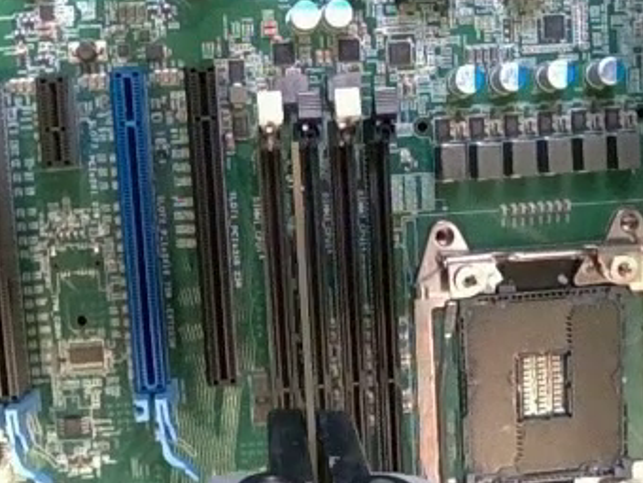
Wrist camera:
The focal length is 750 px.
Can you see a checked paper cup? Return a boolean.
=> false
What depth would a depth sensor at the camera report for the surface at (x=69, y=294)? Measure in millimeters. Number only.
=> 212
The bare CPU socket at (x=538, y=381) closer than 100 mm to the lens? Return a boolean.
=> false
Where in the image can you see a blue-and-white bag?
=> blue-and-white bag not found
